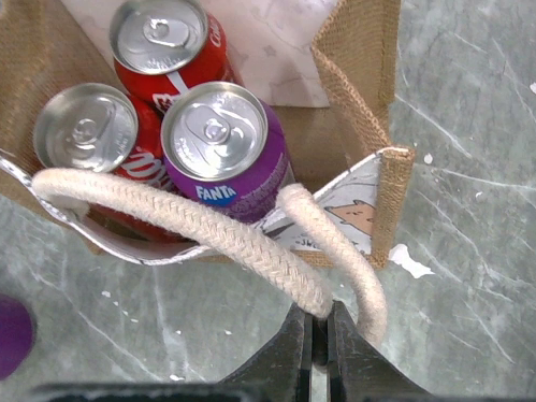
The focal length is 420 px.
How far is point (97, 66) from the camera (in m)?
0.273
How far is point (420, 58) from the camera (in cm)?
34.3
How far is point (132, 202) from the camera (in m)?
0.127
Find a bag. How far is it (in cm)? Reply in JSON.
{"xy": [39, 52], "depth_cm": 20.9}
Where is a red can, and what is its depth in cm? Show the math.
Position in the image: (168, 43)
Opposite edges: (116, 68), (221, 27)
Size in the image = √((221 − 116)² + (68 − 27)²) = 113 px
Actual size ≈ 6.1 cm
Distance = focal length × actual size / size in the image = 420 × 6.1 / 113 = 22.7 cm
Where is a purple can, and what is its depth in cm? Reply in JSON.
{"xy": [227, 161], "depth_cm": 20.6}
